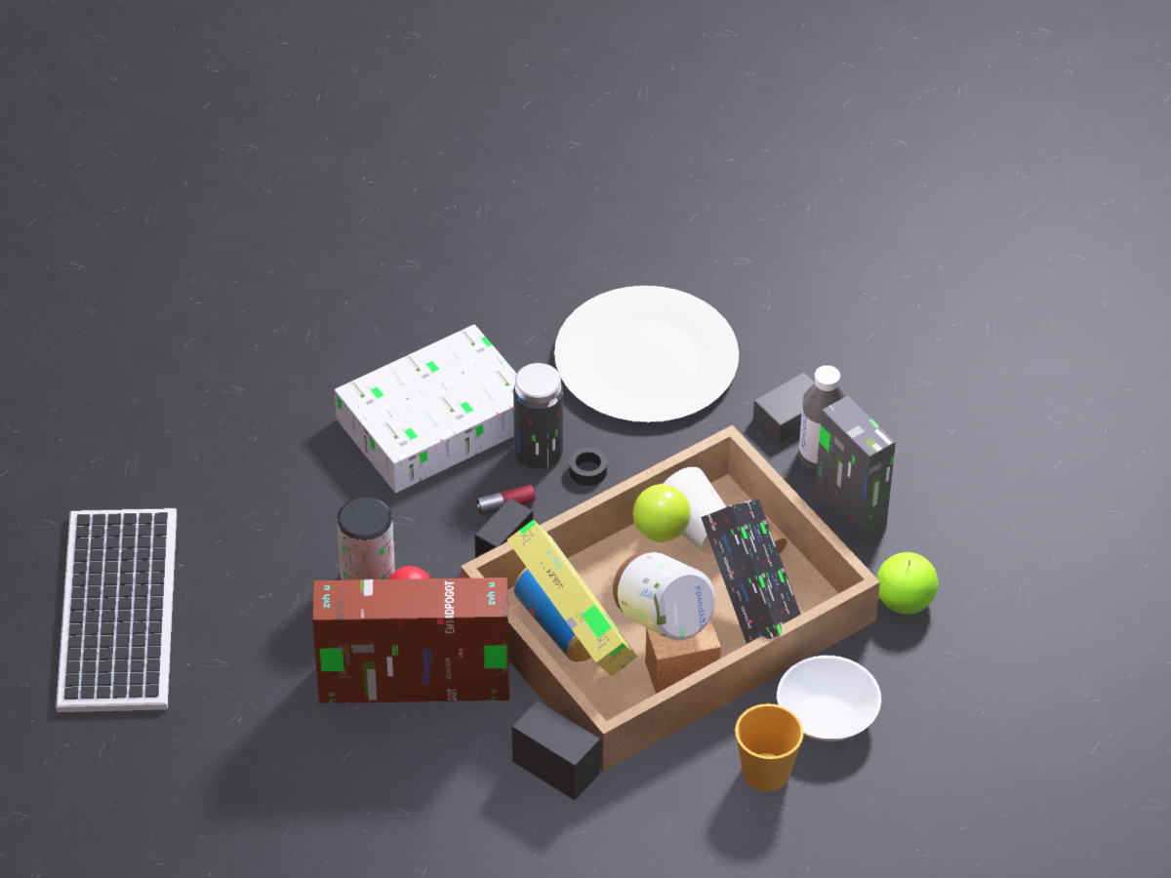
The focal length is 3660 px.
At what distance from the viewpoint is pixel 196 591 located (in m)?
4.441

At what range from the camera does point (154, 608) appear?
173.39 inches

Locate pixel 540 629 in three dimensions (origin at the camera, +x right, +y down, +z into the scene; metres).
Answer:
(-0.055, 0.229, 4.402)

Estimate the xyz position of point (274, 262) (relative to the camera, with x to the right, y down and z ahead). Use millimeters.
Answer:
(-408, -231, 4804)

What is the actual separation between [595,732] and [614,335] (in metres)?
0.679

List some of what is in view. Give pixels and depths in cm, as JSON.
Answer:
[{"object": "box", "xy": [679, 656], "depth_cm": 429.4}, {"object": "can", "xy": [365, 539], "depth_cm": 434.4}]

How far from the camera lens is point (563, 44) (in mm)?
5083

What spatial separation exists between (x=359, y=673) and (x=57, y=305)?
76.9cm

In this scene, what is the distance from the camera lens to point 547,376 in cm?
449.0

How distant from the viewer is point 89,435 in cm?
460.5

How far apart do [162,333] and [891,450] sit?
0.980 metres

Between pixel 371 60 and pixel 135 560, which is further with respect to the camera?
pixel 371 60

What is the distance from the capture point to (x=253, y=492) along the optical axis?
4545mm

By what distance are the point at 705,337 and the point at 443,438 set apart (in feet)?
1.305

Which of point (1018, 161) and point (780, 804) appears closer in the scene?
point (780, 804)

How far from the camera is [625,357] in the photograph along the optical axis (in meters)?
4.693

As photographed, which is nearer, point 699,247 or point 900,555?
point 900,555

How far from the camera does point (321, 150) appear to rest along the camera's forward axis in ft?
16.214
